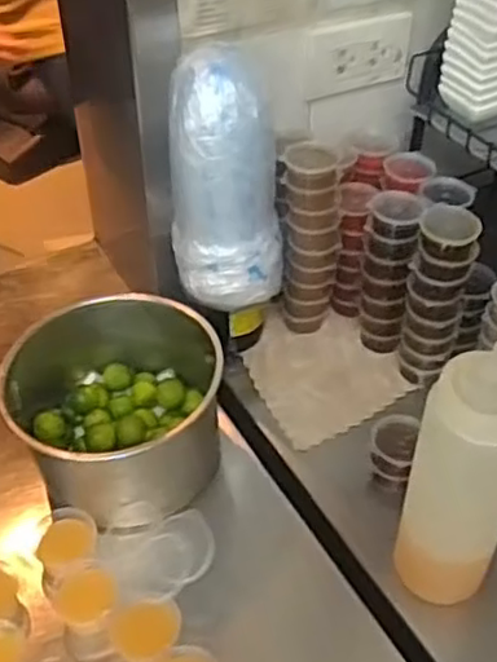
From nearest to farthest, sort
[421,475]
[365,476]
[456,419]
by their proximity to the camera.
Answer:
1. [456,419]
2. [421,475]
3. [365,476]

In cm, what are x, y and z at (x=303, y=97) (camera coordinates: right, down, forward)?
(5.5, -23.1, 74.6)

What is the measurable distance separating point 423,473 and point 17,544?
337 mm

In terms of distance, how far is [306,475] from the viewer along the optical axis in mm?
699

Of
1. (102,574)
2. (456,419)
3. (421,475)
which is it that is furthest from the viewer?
(102,574)

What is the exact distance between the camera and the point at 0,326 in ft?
2.68

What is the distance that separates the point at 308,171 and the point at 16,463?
14.66 inches

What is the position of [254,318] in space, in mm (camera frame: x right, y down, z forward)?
(6, -13, 783)

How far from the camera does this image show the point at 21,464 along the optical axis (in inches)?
27.77

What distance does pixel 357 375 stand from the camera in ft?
2.48

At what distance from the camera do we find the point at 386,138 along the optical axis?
0.81m

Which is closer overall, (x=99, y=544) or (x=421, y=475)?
(x=421, y=475)

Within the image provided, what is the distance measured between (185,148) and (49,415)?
0.26 m

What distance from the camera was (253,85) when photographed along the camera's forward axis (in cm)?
59.7

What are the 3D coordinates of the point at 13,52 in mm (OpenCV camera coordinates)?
(-523, -622, 1696)

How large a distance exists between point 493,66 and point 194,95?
0.970 ft

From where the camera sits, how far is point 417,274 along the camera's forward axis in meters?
0.68

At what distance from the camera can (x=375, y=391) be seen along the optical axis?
2.468 ft

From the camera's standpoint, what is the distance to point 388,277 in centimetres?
74.3

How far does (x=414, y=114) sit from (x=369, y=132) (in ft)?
0.17

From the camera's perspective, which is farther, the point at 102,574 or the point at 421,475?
the point at 102,574

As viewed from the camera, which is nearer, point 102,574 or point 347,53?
point 102,574

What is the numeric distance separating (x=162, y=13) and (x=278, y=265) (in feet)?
0.82
